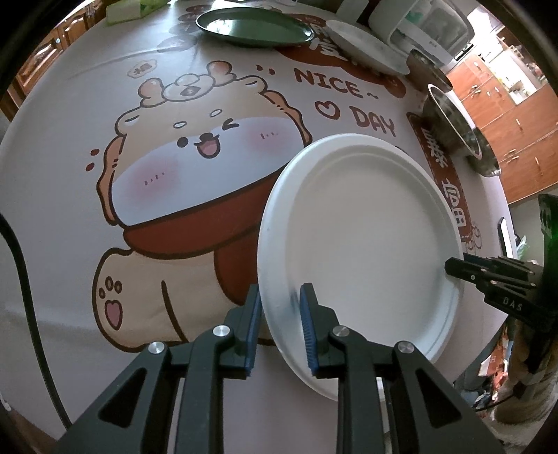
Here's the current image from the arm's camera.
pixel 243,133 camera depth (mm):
157
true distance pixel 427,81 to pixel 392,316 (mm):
446
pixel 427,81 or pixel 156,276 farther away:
pixel 427,81
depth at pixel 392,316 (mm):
155
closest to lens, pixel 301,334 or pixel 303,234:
pixel 301,334
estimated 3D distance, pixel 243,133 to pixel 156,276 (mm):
124
